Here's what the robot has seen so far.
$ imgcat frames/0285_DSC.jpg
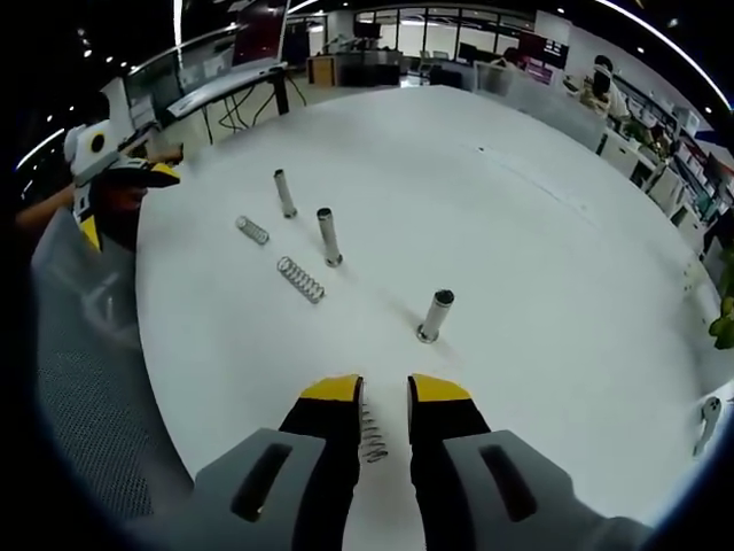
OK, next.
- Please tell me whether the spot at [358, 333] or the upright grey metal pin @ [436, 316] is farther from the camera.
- the spot at [358, 333]
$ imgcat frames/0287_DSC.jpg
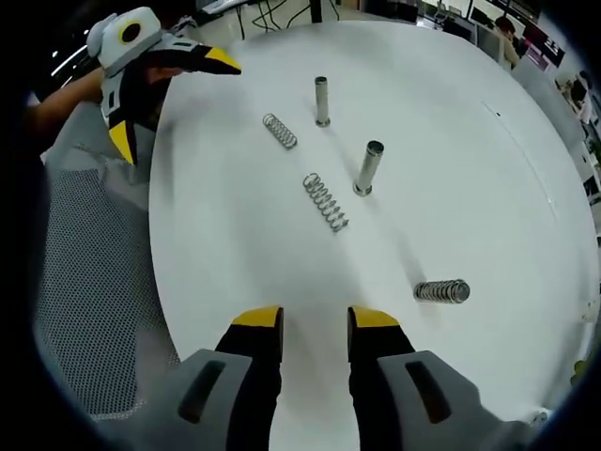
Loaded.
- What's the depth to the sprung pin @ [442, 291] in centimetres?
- 10.0 cm
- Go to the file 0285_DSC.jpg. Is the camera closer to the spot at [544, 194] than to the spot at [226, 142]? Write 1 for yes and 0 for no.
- 1
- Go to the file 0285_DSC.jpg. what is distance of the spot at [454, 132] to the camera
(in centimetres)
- 43.1 cm
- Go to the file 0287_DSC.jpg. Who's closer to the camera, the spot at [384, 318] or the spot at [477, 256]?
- the spot at [384, 318]
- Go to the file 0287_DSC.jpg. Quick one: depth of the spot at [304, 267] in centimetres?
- 15.2 cm
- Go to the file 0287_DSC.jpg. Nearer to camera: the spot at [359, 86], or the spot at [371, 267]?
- the spot at [371, 267]
